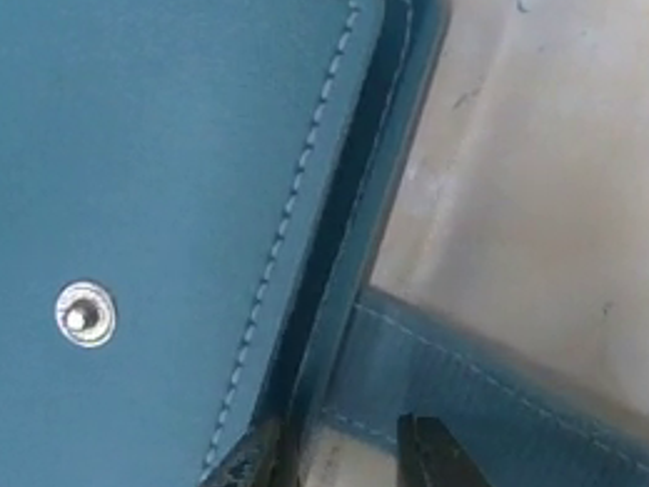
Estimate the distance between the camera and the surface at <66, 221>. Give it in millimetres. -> 144 millimetres.
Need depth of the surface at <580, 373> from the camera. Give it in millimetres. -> 145 millimetres.
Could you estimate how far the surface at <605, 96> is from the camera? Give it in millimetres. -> 140 millimetres.
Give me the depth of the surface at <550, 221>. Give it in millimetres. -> 144 millimetres.
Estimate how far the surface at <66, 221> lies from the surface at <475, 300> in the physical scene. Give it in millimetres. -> 56 millimetres.
